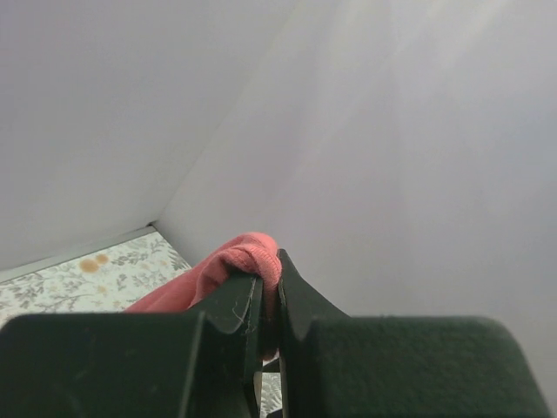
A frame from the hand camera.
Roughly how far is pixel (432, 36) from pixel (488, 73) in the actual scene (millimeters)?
131 mm
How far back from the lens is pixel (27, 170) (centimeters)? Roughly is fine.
54 cm
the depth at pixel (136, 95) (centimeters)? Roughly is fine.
60 cm
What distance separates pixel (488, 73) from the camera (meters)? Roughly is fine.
0.64 m
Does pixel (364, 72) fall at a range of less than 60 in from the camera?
yes
